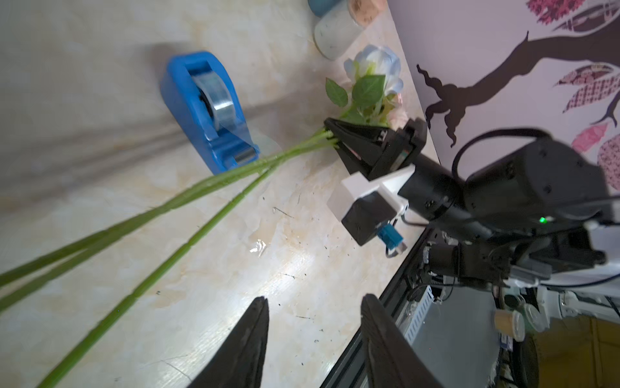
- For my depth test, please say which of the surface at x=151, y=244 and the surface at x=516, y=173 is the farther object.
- the surface at x=151, y=244
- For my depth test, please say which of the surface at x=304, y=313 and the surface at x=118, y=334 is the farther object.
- the surface at x=304, y=313
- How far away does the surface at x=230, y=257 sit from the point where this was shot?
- 9.9 inches
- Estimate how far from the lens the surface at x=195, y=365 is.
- 8.6 inches
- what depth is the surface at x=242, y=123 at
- 9.7 inches
